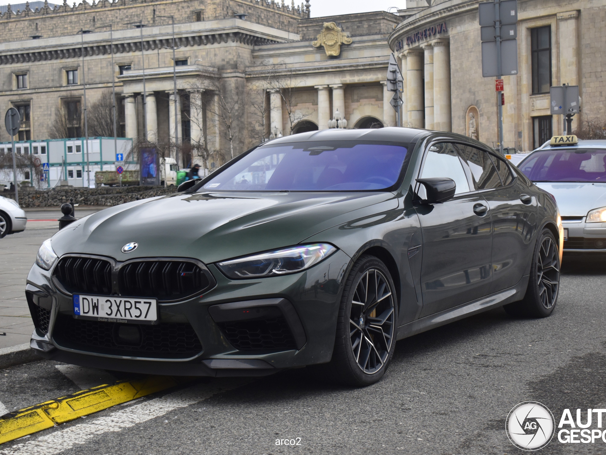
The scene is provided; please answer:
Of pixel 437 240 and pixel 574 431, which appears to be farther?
pixel 437 240

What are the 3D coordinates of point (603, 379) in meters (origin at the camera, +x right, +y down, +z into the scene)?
(1.70, 0.86, 4.75)

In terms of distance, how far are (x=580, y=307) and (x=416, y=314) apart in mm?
2992

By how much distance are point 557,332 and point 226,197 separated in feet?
9.12

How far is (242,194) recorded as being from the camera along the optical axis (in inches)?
211

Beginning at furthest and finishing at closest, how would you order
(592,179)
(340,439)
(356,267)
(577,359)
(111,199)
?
(111,199) > (592,179) > (577,359) > (356,267) > (340,439)

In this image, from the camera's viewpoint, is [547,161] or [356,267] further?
[547,161]

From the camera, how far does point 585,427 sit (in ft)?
12.7

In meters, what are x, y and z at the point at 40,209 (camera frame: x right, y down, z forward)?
(-14.78, -1.02, 46.57)

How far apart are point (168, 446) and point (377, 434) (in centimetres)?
93

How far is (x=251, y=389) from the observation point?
4.61m

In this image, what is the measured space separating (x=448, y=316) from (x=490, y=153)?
1.82m

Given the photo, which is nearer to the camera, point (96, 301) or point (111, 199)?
point (96, 301)

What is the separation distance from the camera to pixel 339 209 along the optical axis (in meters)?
4.66

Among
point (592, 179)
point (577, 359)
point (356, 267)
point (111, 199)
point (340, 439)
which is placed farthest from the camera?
point (111, 199)

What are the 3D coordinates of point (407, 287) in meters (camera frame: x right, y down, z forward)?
(0.62, 0.36, 4.98)

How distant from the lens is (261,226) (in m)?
4.34

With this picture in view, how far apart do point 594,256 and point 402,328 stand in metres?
8.07

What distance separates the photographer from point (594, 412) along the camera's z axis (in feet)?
13.4

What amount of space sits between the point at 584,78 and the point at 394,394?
42401 millimetres

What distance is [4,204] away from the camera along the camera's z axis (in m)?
19.1

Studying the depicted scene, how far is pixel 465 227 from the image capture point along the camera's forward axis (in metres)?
5.64

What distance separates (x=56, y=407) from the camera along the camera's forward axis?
4.21 metres
